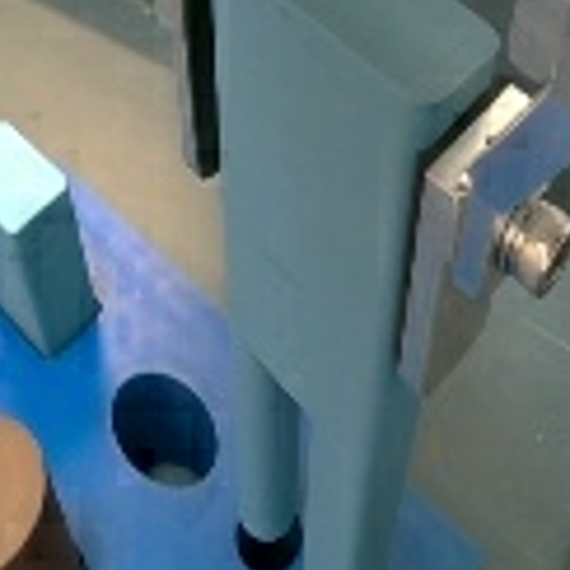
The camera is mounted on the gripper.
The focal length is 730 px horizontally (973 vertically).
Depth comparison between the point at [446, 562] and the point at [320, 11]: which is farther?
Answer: the point at [446, 562]
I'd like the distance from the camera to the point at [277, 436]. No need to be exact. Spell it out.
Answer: one hundred ninety-four millimetres
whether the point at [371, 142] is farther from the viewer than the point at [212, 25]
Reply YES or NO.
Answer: NO
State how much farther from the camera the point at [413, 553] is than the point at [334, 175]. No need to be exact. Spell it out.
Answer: one hundred sixteen millimetres
